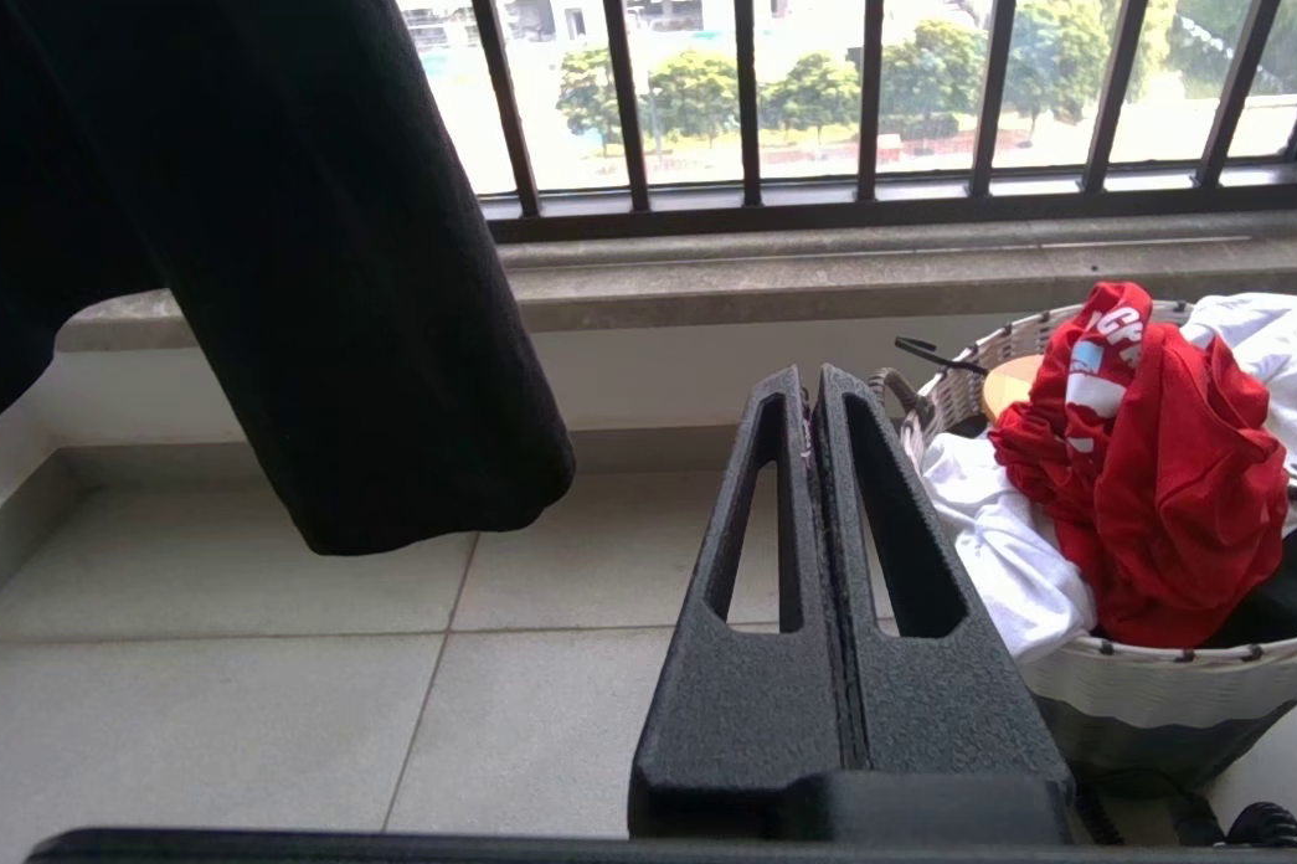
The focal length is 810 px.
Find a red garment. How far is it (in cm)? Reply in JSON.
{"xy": [1163, 495], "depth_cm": 46.1}
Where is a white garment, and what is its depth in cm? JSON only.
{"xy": [1025, 580], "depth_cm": 49.9}
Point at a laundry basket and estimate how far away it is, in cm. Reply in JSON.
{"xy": [1158, 713], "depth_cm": 52.5}
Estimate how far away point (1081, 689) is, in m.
0.521
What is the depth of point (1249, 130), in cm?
91.0
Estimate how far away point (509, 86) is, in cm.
83.4
